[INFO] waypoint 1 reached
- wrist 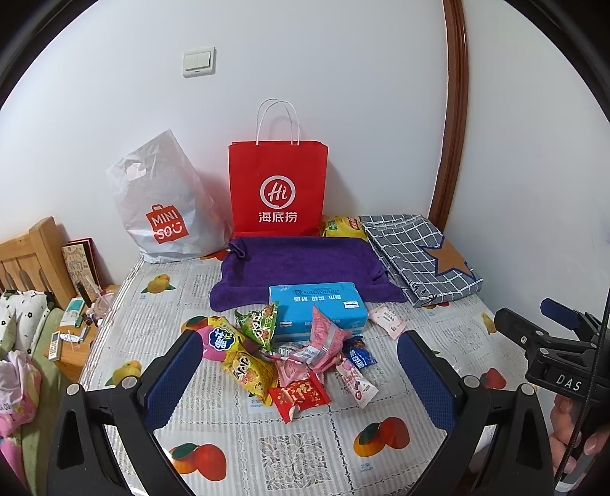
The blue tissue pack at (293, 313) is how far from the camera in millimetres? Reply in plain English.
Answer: It's roughly 351 millimetres from the lens.
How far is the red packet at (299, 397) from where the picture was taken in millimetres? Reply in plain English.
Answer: The depth is 262 millimetres.
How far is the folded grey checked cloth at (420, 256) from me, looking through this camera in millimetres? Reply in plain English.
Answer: Maybe 579 millimetres.
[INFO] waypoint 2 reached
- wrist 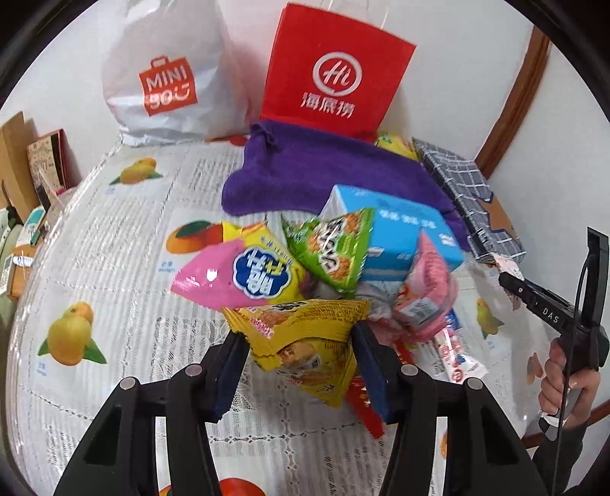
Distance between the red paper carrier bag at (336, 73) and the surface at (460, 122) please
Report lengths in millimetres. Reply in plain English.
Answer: I'd say 446 millimetres.
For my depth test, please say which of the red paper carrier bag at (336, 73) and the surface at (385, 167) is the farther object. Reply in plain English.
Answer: the surface at (385, 167)
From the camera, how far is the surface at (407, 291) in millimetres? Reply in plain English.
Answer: The depth is 191 millimetres.
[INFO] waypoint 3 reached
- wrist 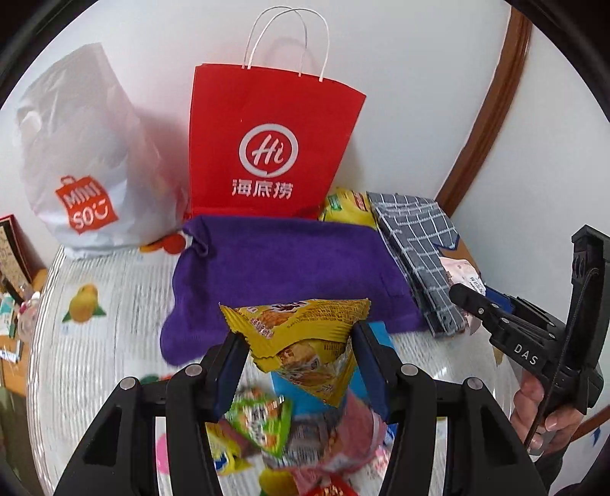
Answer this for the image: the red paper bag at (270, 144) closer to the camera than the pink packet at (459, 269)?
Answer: no
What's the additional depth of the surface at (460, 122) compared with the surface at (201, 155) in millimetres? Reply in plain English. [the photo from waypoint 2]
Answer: The surface at (460, 122) is 157 millimetres farther back.
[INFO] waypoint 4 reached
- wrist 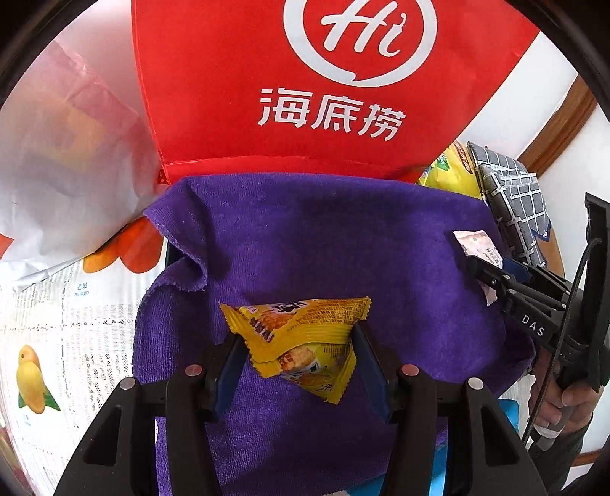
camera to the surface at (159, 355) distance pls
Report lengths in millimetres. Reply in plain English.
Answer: The surface at (159, 355) sits about 94 millimetres away.
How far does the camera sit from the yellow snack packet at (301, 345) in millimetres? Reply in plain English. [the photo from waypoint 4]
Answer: Around 97 millimetres.
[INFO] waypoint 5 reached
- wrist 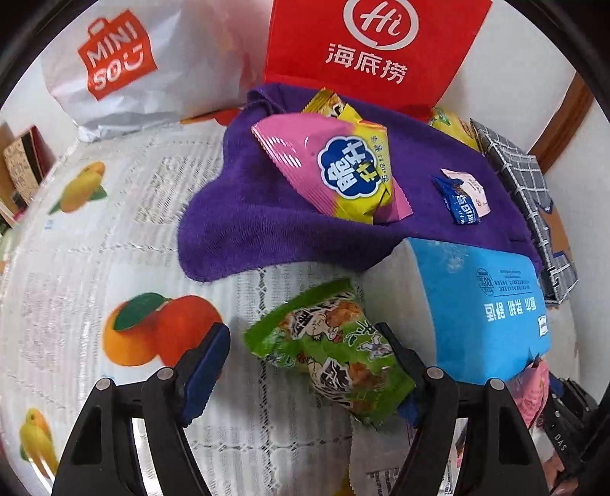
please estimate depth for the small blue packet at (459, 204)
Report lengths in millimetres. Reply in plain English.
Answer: 198 millimetres.
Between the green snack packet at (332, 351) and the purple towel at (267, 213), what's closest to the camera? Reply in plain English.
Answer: The green snack packet is closer to the camera.
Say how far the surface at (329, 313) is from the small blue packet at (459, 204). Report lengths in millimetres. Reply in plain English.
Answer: About 201 millimetres.
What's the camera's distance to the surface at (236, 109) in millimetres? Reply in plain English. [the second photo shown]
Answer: Its depth is about 322 millimetres.
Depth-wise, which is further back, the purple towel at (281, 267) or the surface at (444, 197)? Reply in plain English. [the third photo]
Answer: The surface at (444, 197), by depth.
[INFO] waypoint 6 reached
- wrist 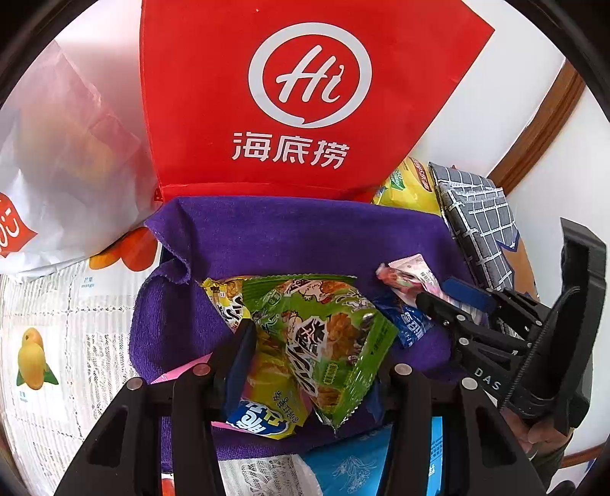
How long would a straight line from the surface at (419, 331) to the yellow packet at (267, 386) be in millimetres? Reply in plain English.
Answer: Around 161 millimetres, point to point.
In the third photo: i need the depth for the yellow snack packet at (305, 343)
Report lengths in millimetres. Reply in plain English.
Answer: That's 99 millimetres.
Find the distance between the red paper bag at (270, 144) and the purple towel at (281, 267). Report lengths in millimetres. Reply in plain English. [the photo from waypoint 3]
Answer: About 184 millimetres.
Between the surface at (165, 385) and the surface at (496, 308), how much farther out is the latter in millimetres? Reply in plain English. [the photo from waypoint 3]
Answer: Close to 63 millimetres.
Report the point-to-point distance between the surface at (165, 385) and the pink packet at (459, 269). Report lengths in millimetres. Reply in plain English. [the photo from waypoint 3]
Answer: 229 millimetres or so.
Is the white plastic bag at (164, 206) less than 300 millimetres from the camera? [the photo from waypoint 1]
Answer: no
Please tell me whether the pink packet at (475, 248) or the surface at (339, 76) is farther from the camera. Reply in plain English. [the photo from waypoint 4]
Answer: I think the pink packet at (475, 248).
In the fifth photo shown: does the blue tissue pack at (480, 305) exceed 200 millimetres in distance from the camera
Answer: no
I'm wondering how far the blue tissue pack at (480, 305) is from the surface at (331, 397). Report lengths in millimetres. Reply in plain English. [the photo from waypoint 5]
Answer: Best guess: 85 millimetres.
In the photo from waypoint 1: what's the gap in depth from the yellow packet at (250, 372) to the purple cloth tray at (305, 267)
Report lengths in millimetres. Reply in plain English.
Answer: by 269 millimetres
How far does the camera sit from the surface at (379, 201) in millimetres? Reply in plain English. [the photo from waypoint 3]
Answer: Somewhere near 483 millimetres.
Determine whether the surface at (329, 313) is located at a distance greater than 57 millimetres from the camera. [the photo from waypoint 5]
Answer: yes
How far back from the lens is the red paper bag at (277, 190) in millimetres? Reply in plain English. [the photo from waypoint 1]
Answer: Close to 533 millimetres.
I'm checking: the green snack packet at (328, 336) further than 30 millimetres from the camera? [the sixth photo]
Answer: yes
